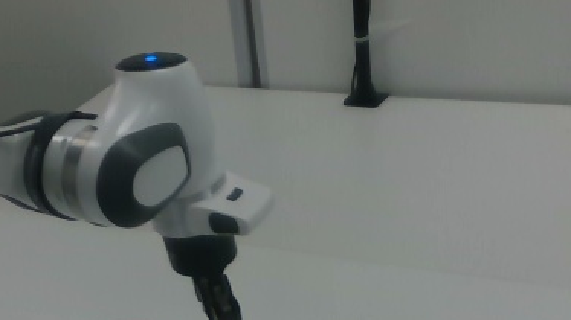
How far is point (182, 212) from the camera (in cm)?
92.6
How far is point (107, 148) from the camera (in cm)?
81.9
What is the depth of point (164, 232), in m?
0.951
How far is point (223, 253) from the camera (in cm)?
97.4
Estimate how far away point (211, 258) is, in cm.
96.8
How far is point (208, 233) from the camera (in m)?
0.963
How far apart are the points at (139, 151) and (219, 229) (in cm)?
13.6
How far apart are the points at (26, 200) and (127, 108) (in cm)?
13.9
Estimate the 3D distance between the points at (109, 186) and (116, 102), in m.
0.084
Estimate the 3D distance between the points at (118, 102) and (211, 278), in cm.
22.2
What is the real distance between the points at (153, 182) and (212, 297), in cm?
18.7
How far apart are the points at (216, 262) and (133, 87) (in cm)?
21.3
